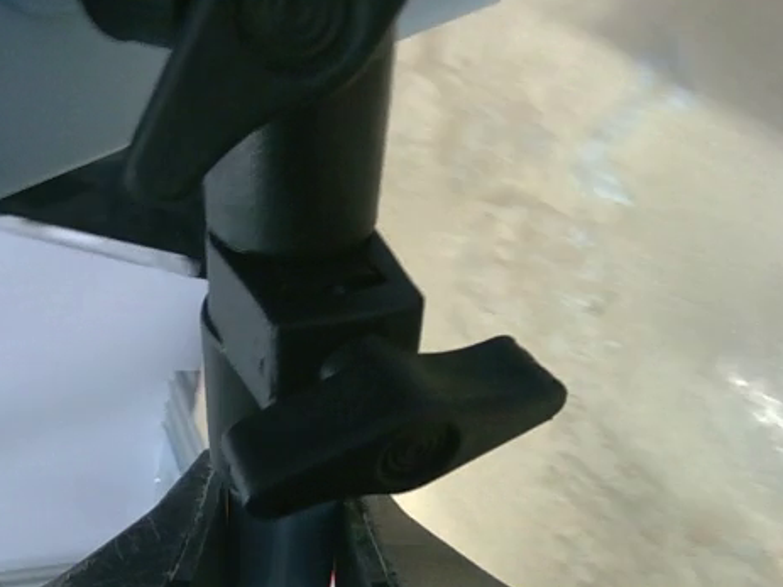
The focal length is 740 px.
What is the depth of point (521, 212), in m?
0.30
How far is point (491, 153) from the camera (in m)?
0.31
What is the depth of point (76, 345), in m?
0.73
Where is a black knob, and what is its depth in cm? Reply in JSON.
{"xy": [403, 413], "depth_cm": 7.7}
